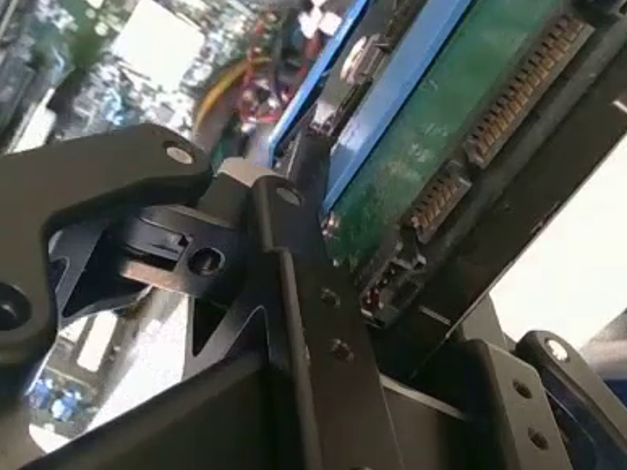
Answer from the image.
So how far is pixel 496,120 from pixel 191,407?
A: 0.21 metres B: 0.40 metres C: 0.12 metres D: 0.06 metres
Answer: D
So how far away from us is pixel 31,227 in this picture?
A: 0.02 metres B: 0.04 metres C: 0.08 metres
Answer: C
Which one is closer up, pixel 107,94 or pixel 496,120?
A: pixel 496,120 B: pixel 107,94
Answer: A
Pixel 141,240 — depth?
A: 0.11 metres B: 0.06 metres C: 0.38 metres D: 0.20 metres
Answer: A
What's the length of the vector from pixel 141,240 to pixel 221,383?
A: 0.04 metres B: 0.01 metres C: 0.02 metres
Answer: A
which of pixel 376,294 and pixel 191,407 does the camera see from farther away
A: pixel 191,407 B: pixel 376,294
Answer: B
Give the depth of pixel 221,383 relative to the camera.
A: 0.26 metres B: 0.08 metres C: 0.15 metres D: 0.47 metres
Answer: B
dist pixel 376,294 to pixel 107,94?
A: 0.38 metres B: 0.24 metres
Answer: A
